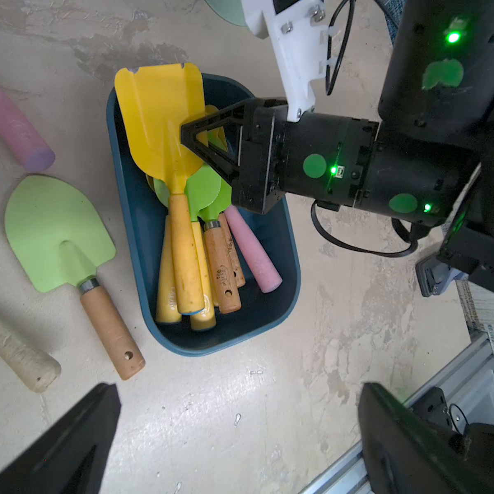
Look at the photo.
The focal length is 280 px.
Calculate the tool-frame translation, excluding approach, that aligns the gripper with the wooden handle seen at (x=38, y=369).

14.6 cm to the left, 8.1 cm down

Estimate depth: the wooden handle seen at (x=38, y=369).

20.0 cm

